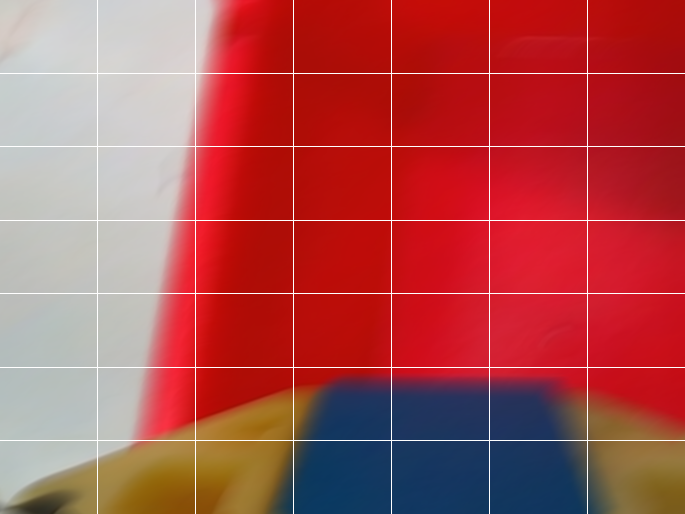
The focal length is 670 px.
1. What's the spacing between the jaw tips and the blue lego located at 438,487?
The gap between the jaw tips and the blue lego located at 438,487 is about 2.8 cm.
